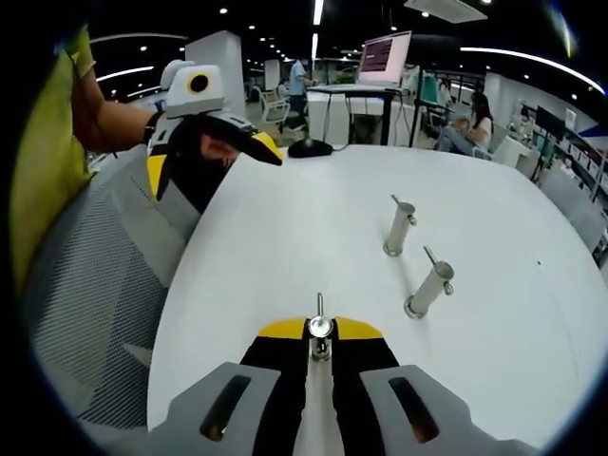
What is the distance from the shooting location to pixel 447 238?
0.25 m

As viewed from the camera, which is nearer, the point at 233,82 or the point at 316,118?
the point at 316,118

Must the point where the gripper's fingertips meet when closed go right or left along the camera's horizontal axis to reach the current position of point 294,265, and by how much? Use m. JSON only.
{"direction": "left", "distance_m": 0.027}

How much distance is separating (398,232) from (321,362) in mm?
153

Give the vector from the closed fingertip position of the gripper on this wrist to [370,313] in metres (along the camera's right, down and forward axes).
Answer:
(0.049, 0.018, 0.050)

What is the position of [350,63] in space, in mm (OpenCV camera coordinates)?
(893, -4322, 3831)

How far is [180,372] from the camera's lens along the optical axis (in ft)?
0.39

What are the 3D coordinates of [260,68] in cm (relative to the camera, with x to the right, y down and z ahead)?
(-145.3, -427.2, 392.2)

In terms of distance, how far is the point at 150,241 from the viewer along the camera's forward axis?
20.9 cm

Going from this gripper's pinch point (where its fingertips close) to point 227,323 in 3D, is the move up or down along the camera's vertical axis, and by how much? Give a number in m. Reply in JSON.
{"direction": "down", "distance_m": 0.029}

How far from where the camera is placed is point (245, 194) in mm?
339

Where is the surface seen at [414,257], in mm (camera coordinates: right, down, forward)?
(122, 34, 225)

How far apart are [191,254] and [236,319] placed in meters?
0.12

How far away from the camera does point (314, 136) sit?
190.3 cm

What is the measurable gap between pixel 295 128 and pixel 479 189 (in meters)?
3.09

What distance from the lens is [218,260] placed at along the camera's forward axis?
22.6cm

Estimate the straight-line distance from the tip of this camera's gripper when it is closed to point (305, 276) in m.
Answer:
0.09

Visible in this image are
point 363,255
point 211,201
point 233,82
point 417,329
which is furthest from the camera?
point 233,82

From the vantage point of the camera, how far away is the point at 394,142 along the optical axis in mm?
1764

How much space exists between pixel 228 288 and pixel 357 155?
1.367ft

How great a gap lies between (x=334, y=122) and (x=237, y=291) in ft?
6.12

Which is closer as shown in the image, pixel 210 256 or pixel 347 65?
pixel 210 256

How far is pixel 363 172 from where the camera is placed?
1.299ft

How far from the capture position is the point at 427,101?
1.24 meters

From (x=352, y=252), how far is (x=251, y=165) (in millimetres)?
330

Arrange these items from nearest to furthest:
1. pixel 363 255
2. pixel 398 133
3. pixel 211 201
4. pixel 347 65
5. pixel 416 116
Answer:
pixel 363 255
pixel 211 201
pixel 416 116
pixel 398 133
pixel 347 65

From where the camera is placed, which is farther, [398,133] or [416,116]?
[398,133]
